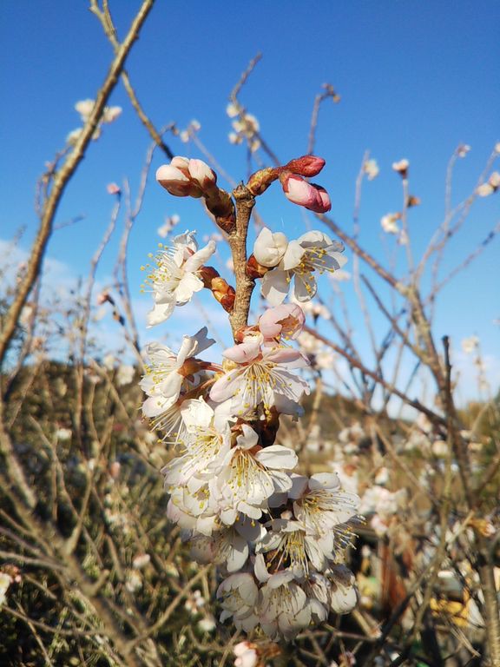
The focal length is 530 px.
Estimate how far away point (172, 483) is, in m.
0.126
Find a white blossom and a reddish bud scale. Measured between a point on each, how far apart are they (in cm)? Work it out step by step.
White blossom: pixel (171, 378), depth ≈ 12.7 cm
Reddish bud scale: pixel (221, 208), depth ≈ 12.7 cm
Gap across the image ≈ 4.2 cm
Depth gap = 12.7 - 12.7 = 0.0 cm
Total distance = √(gap across the image² + depth gap²) = √(4.2² + 0.0²) = 4.2 cm
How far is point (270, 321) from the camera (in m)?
0.116
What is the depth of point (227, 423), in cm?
11.6
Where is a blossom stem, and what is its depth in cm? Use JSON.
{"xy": [240, 259], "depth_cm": 12.6}
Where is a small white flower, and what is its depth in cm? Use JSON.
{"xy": [259, 378], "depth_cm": 11.8}
